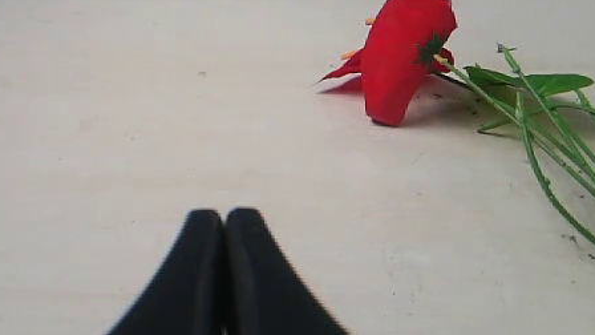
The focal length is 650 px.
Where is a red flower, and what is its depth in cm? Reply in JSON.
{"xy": [413, 24], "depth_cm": 41.6}
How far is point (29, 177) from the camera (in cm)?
40.1
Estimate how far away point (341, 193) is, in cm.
39.3
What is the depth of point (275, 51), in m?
0.543
